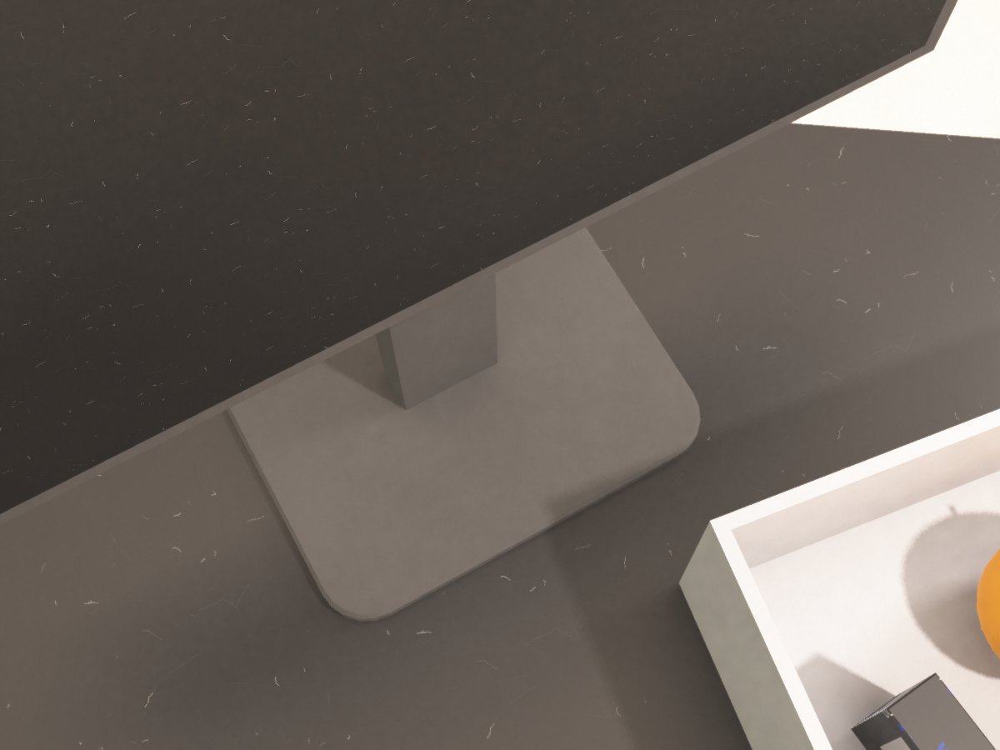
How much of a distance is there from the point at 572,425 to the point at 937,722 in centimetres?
23.2

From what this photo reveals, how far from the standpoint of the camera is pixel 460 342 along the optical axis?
702 mm

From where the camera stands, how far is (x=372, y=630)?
71.3 cm

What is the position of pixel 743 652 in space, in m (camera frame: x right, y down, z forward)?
(0.109, 0.124, 0.635)

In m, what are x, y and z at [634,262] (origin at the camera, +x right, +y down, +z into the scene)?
(0.075, -0.063, 0.786)

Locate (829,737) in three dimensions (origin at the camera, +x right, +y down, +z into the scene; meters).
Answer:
(0.161, 0.177, 0.690)

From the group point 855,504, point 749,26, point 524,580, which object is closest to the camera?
point 749,26

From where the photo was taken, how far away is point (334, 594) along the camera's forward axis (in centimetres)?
71.0

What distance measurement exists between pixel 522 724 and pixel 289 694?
0.117 metres

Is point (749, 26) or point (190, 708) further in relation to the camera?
point (190, 708)

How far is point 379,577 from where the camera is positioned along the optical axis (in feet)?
2.339

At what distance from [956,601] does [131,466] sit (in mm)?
431

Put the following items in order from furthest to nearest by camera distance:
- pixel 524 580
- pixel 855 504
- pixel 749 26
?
pixel 524 580, pixel 855 504, pixel 749 26

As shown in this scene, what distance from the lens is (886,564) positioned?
72.1 centimetres

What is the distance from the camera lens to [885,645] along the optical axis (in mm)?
706

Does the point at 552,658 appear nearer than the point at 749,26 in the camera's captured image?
No

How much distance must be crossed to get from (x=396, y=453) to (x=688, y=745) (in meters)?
0.207

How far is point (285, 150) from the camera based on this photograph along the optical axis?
0.452 m

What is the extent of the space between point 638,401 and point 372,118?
32.1 cm

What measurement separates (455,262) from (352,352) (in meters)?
0.179

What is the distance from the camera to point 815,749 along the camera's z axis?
57.4 cm

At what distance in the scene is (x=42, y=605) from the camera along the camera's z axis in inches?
28.31
